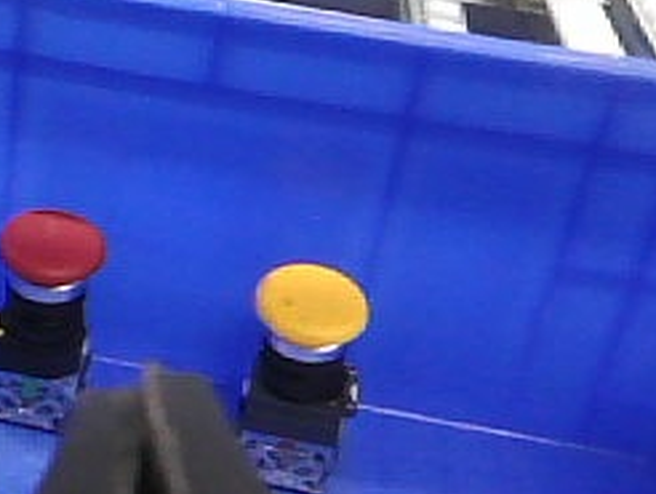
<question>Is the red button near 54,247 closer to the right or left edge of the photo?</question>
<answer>left</answer>
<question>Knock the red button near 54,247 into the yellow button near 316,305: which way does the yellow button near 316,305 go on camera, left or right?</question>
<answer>right</answer>
